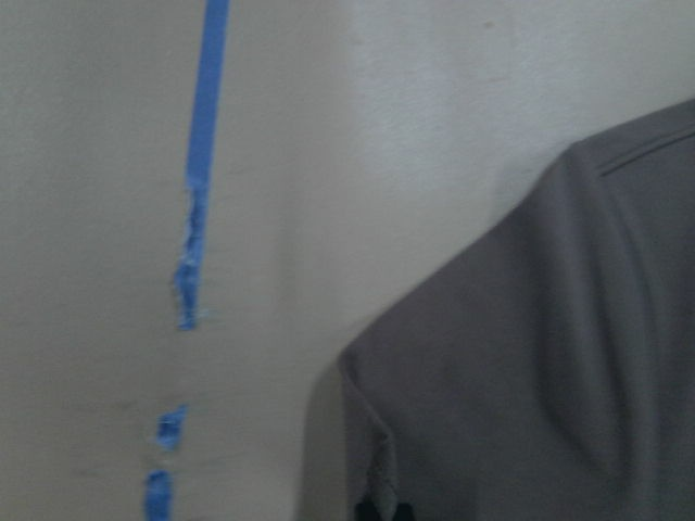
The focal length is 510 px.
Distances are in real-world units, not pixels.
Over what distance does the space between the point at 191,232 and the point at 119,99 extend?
0.07m

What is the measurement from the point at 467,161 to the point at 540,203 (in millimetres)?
35

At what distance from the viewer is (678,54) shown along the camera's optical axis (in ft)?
0.77

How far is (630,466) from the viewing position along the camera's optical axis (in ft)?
0.63

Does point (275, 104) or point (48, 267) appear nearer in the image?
point (48, 267)

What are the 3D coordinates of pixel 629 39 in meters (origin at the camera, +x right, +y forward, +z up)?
(0.132, 0.235, 0.105)

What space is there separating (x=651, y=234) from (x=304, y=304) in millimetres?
149

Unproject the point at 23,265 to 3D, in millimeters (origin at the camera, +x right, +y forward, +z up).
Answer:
(-122, 189, -1)

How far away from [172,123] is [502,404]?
17.3 cm

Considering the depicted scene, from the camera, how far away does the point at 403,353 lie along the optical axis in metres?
0.20

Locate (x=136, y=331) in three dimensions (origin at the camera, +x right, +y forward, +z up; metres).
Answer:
(-0.079, 0.188, -0.025)

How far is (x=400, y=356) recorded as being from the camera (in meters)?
0.19

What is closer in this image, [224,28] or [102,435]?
[102,435]

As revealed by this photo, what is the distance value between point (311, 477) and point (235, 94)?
0.15 metres

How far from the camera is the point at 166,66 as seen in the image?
0.21 metres

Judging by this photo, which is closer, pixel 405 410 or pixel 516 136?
pixel 405 410

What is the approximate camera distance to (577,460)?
191 mm

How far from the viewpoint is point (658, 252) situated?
0.21 metres

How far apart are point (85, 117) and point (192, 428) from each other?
13.0 centimetres

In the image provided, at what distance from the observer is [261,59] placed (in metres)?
0.22

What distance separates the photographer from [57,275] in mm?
190
